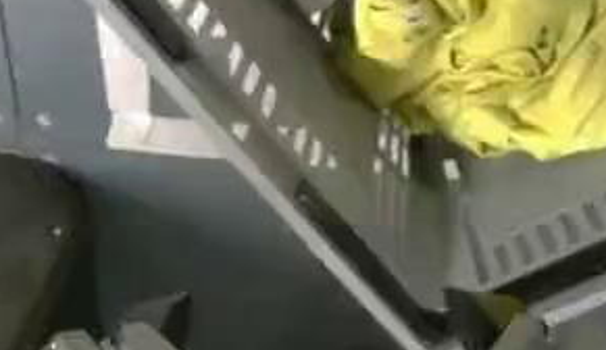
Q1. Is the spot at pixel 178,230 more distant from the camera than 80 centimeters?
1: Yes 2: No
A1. 2

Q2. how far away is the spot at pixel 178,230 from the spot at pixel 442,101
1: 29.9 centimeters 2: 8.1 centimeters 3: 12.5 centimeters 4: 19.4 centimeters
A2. 1

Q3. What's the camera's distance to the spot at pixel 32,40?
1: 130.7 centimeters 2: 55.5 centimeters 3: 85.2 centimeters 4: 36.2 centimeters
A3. 2

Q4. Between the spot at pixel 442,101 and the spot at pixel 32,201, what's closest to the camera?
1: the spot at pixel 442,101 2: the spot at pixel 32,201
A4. 1

